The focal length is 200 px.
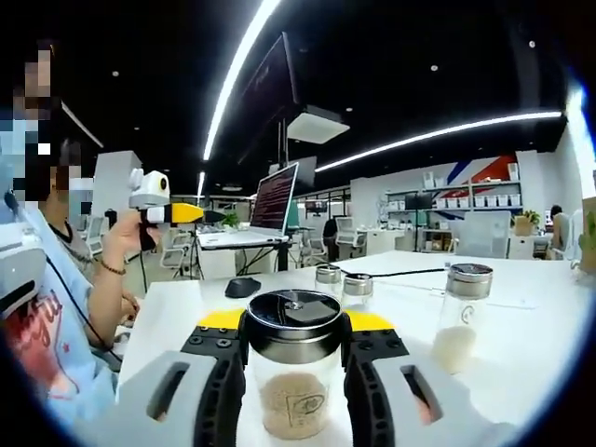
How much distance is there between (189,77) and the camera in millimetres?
1772

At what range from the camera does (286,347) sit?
7.8 centimetres

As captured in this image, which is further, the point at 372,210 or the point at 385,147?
the point at 372,210

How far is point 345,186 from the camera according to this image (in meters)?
5.43

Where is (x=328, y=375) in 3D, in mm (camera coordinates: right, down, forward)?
(18, 88, 87)

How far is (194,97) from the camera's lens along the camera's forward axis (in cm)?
221.6

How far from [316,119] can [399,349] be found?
125.99 inches

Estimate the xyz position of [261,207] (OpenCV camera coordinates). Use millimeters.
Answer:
(-147, -68, 821)

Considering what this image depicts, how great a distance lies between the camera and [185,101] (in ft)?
7.40

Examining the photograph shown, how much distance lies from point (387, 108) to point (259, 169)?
345.4cm

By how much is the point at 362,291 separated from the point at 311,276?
0.36m

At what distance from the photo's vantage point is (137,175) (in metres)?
0.26

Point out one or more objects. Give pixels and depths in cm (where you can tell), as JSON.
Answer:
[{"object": "clear seasoning bottle", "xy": [292, 402]}, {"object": "taller jar", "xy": [460, 318]}, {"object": "table", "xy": [521, 345]}, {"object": "mouse", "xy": [242, 287], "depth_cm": 42.4}]

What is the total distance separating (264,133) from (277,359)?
711 millimetres

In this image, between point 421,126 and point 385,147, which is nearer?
point 421,126

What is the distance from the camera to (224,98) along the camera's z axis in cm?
208.3

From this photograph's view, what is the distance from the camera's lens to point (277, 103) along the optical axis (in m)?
0.54

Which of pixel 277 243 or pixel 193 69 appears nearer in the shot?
pixel 277 243
